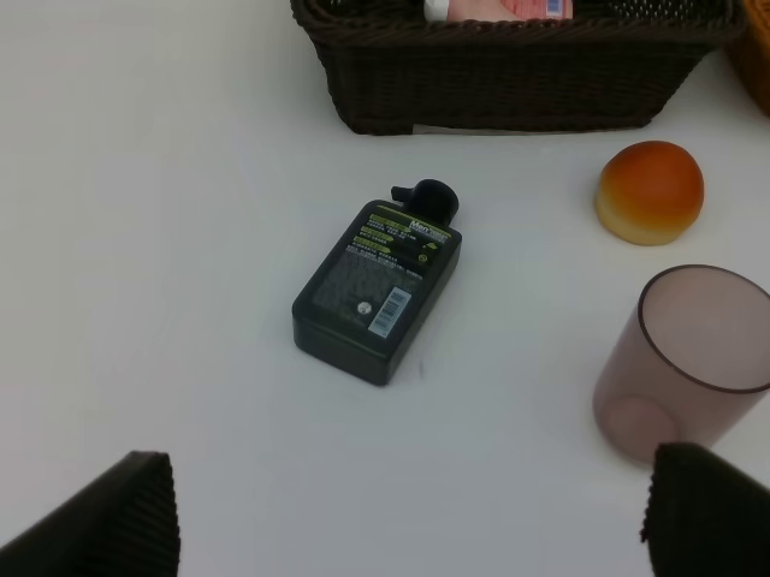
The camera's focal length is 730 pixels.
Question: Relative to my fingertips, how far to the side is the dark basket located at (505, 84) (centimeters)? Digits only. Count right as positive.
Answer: 7.6

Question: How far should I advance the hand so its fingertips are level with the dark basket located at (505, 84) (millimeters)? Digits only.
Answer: 406

